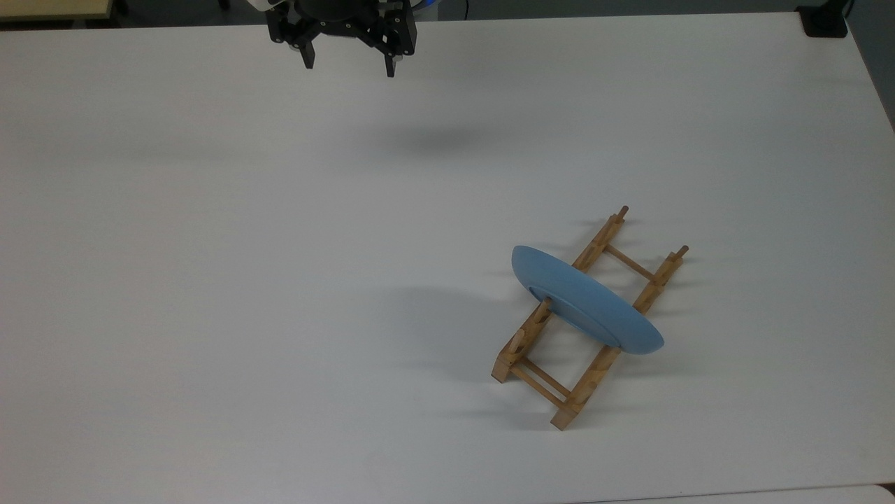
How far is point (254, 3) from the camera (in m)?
0.51
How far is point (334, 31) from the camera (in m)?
0.64
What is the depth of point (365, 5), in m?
0.59
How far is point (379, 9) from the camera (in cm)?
61.2
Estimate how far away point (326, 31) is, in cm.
64.0
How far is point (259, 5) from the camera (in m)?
0.51
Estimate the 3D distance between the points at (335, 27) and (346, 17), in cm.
5.2
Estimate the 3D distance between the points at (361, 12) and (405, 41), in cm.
5.4
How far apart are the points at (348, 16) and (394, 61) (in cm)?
10.4
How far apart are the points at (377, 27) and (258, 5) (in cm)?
16.1
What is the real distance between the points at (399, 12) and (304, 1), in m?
0.09
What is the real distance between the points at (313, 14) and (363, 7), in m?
0.05
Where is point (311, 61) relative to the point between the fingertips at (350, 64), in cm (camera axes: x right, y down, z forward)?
-4.4, -0.2, -0.3
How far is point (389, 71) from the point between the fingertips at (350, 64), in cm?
4.9
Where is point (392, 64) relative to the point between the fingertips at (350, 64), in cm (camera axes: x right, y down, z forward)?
5.0, 0.6, -2.1
